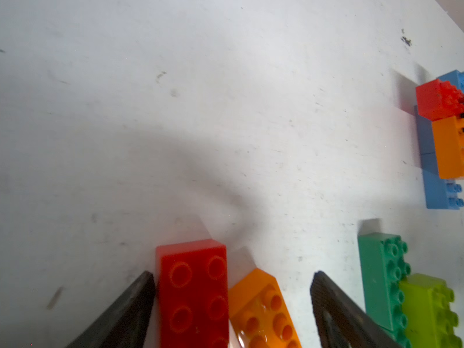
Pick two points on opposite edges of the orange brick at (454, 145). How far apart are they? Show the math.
True span ≈ 6.4 cm
Endpoints: (450, 116), (460, 178)
Span in the image = √((460 - 450)² + (178 - 116)²) = 63 px
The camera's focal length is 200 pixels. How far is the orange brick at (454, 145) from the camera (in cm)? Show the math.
Depth = focal length · true span / span in the image = 200 · 6.4 / 63 = 20.3 cm
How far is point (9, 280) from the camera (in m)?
0.076
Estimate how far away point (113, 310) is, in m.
0.070
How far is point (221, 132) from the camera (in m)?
0.124
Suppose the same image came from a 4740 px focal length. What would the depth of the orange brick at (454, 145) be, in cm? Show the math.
Depth = focal length · true span / span in the image = 4740 · 6.4 / 63 = 481.5 cm
